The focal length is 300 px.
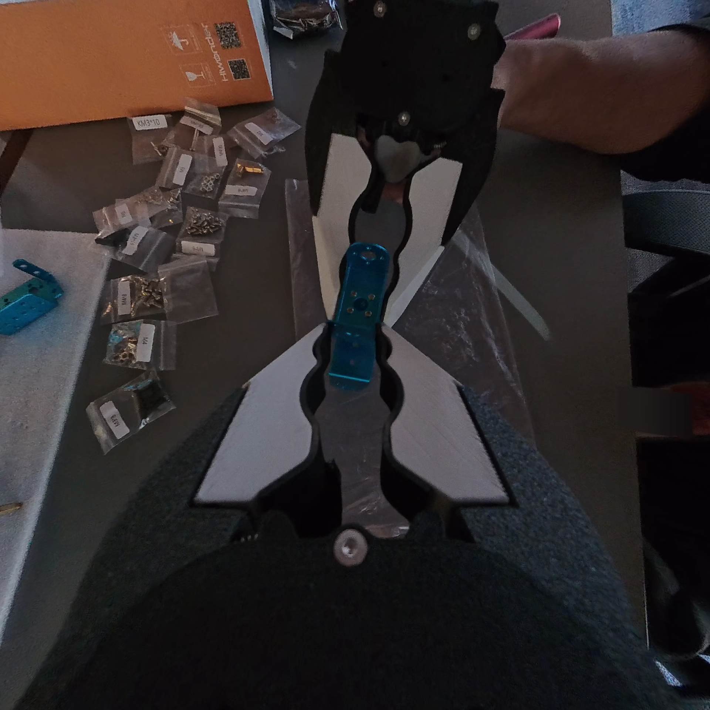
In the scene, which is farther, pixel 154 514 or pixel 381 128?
pixel 381 128

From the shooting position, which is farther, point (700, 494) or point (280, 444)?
point (700, 494)

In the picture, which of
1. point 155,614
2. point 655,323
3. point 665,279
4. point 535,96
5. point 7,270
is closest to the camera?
point 155,614

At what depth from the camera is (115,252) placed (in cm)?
26.1

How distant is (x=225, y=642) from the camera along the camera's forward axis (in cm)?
4.1

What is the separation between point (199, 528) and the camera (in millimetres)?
58

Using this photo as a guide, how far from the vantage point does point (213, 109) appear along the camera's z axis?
0.289 metres

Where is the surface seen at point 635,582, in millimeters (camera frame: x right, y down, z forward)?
(193, 156, 205)

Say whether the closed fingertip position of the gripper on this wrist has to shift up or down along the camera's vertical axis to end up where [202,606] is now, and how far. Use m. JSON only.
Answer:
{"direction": "down", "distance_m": 0.052}

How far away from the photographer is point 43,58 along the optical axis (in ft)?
0.812

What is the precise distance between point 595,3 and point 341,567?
58.6 centimetres

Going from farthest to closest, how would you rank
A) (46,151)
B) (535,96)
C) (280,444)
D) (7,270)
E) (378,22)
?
(46,151)
(7,270)
(535,96)
(378,22)
(280,444)

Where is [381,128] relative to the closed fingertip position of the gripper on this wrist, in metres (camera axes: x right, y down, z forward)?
(0.014, -0.105, 0.004)

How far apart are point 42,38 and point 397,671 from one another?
43.5 centimetres

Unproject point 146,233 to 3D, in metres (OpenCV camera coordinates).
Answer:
(-0.185, -0.108, 0.265)

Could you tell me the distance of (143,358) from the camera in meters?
0.236

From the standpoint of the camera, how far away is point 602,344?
0.804ft

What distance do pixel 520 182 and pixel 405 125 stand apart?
0.193 metres

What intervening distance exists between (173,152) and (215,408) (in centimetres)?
25.0

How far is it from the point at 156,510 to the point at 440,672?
57 millimetres

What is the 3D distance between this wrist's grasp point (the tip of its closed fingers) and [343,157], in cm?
8.9

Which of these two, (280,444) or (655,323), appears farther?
(655,323)

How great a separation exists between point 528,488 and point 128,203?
36.8 cm

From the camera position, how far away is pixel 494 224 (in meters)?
0.272

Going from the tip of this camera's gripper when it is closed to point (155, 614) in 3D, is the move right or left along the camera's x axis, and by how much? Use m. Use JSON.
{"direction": "left", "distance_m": 0.029}

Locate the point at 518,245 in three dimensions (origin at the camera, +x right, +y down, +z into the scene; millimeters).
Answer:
(146, -98, 267)

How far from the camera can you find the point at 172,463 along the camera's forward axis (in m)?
0.070
